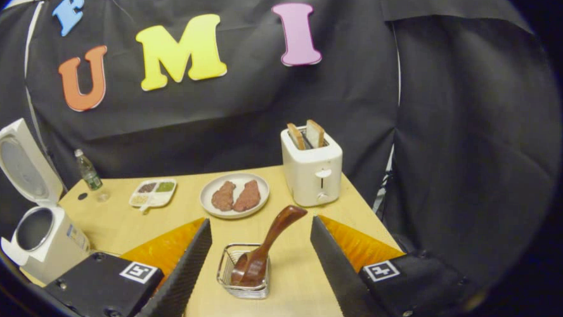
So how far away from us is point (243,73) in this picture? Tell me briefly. 27.9 inches from the camera.
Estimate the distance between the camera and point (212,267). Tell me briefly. 13.8 inches, roughly.
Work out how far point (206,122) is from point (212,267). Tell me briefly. Looks like 23.8 inches.
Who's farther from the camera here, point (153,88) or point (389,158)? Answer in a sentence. Point (389,158) is further away.
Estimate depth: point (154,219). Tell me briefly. Close to 18.7 inches.
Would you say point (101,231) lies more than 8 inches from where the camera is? Yes
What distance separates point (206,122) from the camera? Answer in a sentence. Its depth is about 29.8 inches.
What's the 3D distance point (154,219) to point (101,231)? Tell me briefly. About 7.8 inches.
